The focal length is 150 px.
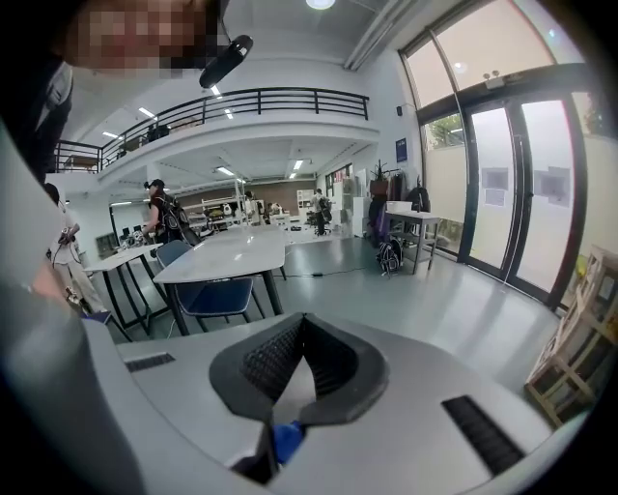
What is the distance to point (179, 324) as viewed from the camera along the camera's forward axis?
1.838 ft

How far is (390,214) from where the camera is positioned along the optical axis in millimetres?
2011

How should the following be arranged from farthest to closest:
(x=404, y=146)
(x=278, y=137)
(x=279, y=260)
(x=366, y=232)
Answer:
(x=366, y=232) > (x=278, y=137) > (x=404, y=146) > (x=279, y=260)

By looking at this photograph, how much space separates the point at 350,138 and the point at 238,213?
3118mm

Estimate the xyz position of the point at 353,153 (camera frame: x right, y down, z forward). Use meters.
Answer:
(1.509, -2.800, 4.079)

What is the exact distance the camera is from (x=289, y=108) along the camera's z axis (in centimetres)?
257.7

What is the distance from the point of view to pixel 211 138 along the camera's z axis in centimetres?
232.7

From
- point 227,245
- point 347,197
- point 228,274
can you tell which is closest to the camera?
point 228,274

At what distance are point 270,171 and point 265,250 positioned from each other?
4714 millimetres

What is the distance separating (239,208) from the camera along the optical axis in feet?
10.014

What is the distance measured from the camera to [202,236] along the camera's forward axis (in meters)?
2.934

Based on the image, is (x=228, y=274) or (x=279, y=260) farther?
(x=279, y=260)

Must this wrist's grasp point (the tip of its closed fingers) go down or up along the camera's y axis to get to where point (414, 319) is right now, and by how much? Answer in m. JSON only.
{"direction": "down", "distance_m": 0.613}

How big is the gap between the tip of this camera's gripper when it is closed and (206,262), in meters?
0.719

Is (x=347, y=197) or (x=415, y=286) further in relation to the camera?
(x=347, y=197)

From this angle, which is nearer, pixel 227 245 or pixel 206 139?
pixel 227 245

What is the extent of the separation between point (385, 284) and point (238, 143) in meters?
3.747

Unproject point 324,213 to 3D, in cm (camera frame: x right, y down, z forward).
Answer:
(63.5, -97.3, 484.6)

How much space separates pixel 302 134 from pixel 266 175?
244.8cm

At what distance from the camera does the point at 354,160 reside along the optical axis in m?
4.165

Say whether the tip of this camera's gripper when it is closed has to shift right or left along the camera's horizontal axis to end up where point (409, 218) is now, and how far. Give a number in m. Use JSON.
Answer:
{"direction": "right", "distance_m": 1.357}

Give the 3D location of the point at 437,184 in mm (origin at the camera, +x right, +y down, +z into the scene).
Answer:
(2393, -1049, 2013)

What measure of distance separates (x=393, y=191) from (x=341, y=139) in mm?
1777

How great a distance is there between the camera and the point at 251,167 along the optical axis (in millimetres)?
4518

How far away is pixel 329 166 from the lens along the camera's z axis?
193.38 inches

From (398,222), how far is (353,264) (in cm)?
133.6

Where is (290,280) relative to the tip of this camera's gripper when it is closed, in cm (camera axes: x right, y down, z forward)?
(-19.6, 44.3, 171.6)
